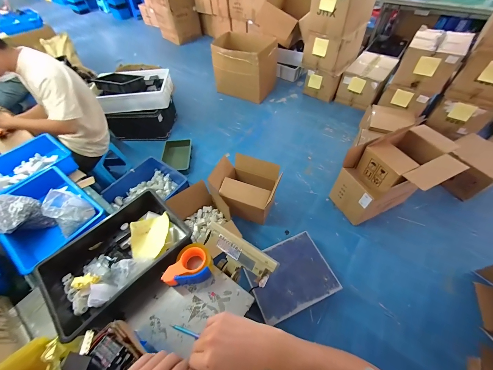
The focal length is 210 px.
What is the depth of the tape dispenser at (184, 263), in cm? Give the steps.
Edges: (162, 275), (210, 275)
Real span ≈ 15.7 cm
Span in the image = 210 − 162 = 48 px
Distance from the camera = focal length × real span / span in the image = 210 × 15.7 / 48 = 68.7 cm
